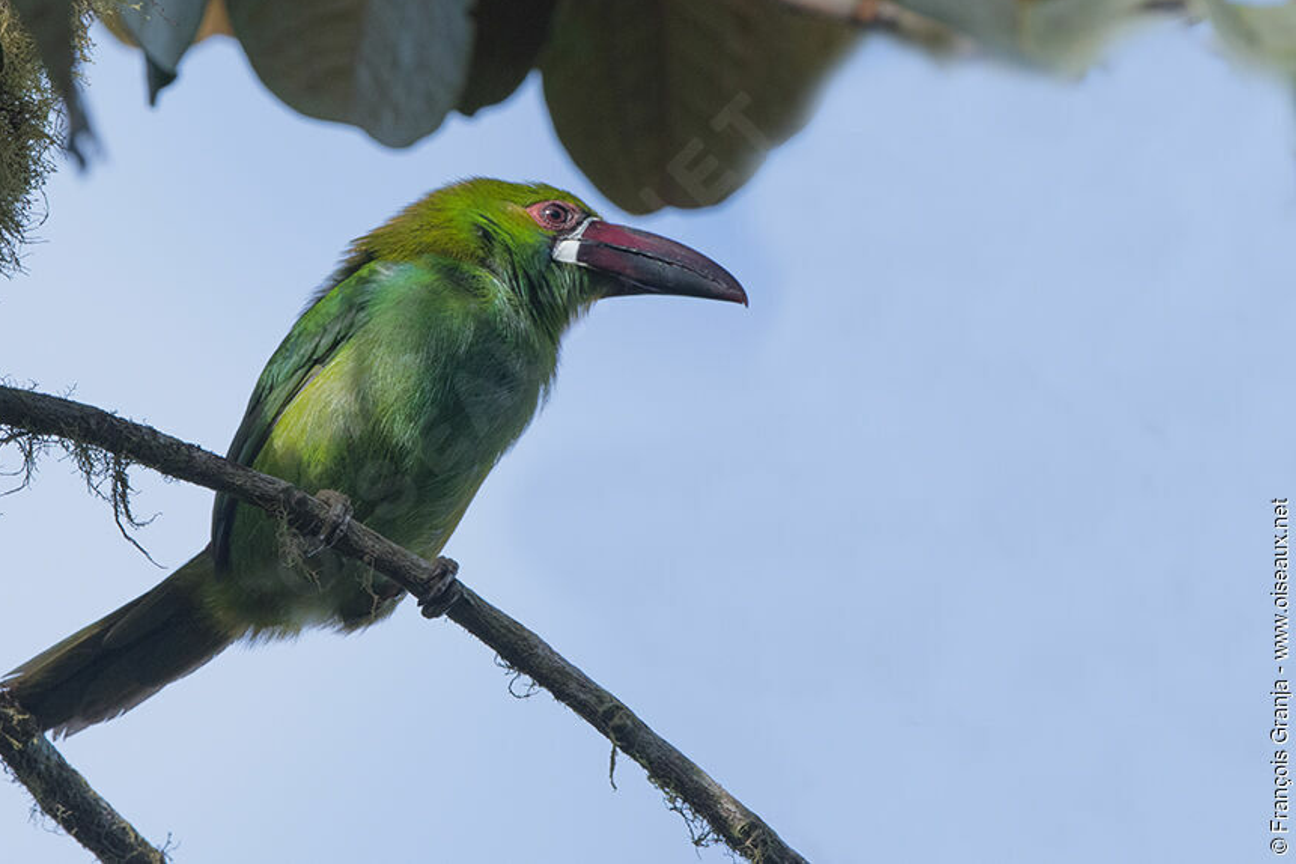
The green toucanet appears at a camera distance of 28 inches.
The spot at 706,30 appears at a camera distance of 20 inches.
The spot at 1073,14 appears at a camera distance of 15 inches.
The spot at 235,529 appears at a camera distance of 29 inches.
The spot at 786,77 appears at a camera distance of 21 inches.
